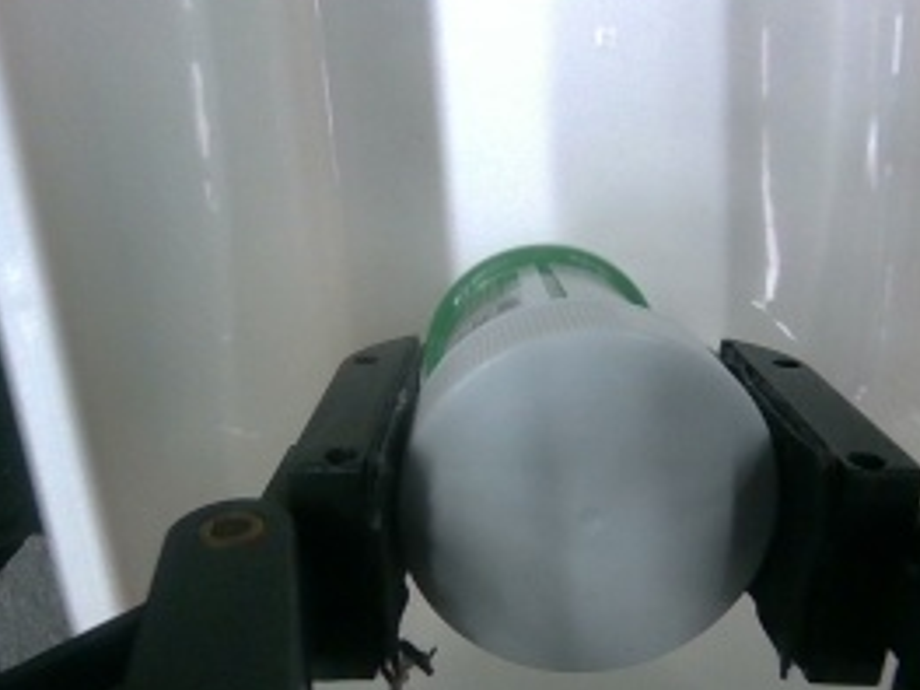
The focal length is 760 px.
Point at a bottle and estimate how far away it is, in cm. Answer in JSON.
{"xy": [589, 481], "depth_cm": 8.0}
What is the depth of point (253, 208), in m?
0.20
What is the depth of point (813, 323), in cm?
21.7
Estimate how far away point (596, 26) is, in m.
0.20
